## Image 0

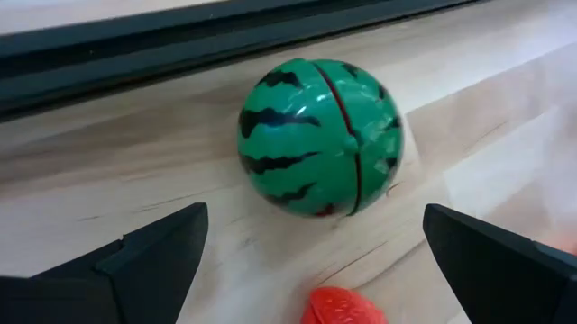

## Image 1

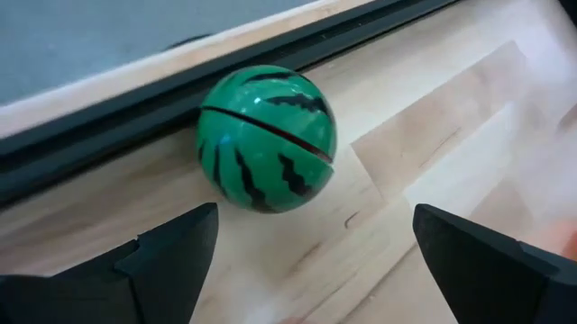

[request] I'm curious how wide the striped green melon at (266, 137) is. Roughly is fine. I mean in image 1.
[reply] around 6 cm
